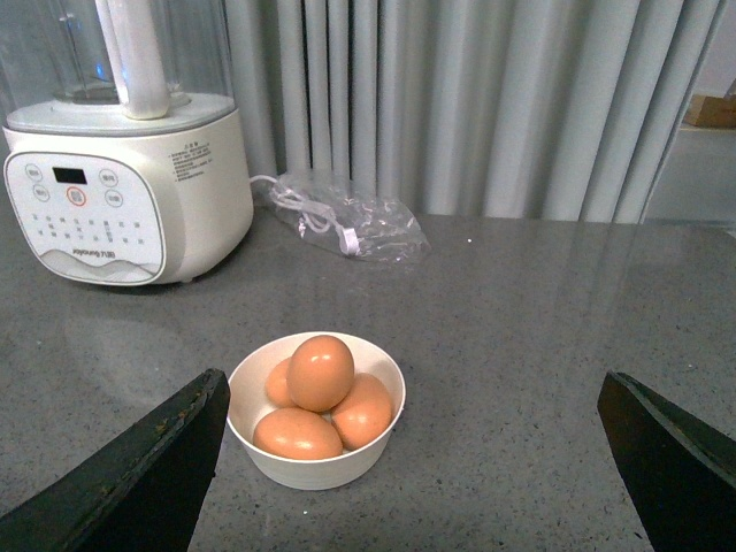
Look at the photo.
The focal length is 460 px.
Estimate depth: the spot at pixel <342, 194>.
I'd estimate 64.9 cm.
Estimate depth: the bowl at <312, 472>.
I'd estimate 26.8 cm.
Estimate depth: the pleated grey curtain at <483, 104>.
I'd estimate 64.5 cm.
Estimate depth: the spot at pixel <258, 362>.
I'd estimate 33.4 cm.
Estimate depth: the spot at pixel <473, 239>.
I'd estimate 63.4 cm.
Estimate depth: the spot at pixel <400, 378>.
I'd estimate 31.7 cm.
